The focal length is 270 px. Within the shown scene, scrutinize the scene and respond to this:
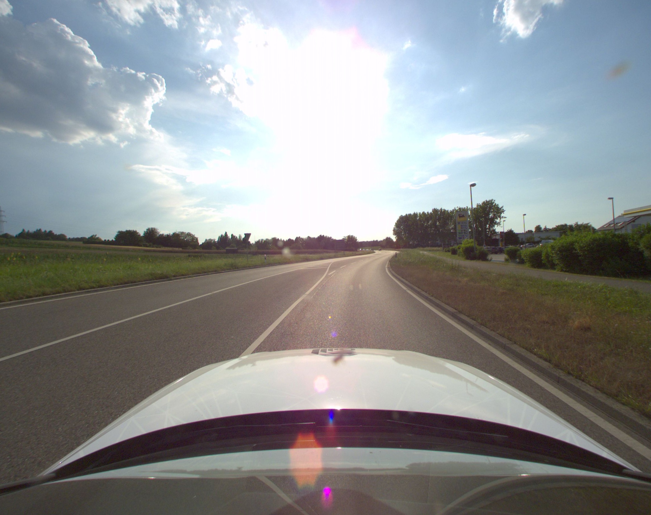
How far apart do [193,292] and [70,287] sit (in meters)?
4.11

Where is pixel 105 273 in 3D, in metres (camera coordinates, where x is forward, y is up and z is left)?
(12.01, -0.69, 9.70)

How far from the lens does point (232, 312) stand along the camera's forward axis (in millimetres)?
6532

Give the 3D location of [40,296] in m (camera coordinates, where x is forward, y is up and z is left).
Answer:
(8.37, -1.17, 8.71)

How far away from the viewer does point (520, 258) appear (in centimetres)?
1936

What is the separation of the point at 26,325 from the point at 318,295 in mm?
6709

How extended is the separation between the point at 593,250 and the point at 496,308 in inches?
398

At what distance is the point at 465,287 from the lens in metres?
8.98

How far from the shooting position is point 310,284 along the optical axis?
39.2ft

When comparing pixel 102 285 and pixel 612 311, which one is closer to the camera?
pixel 612 311

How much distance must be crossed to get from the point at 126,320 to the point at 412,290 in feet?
27.6

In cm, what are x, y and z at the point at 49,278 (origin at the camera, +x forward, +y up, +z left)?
(989, -73, 998)

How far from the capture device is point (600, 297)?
623cm

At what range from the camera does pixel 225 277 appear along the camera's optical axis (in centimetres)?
1515

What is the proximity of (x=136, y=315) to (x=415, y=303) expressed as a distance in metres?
7.09

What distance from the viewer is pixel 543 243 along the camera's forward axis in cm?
1733

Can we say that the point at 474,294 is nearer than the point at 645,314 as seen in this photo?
No

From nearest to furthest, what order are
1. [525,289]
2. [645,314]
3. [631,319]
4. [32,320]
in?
[631,319] < [645,314] < [32,320] < [525,289]

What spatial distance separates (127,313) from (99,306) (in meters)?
1.49

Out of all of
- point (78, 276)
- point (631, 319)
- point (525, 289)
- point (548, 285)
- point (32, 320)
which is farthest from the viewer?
point (78, 276)

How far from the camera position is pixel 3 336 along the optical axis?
15.7 feet

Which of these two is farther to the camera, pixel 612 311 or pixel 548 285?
pixel 548 285

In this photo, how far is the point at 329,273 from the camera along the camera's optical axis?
16.9m
